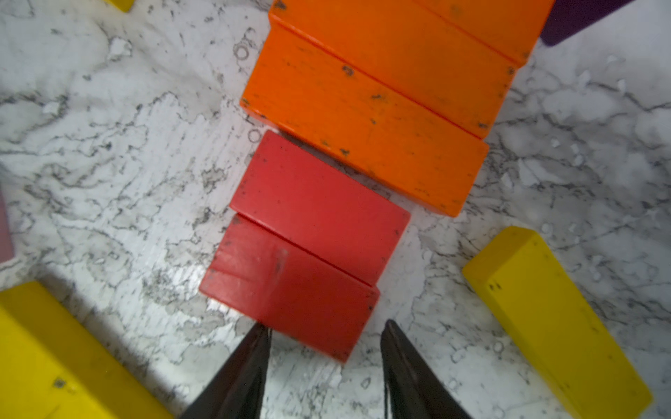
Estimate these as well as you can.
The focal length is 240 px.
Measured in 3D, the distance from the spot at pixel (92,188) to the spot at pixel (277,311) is 0.086 m.
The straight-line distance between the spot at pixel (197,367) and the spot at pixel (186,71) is 0.114 m.
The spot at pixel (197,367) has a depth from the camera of 0.099 m.
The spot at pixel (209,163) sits 0.095 m from the camera.
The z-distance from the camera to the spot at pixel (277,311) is 0.086 m.
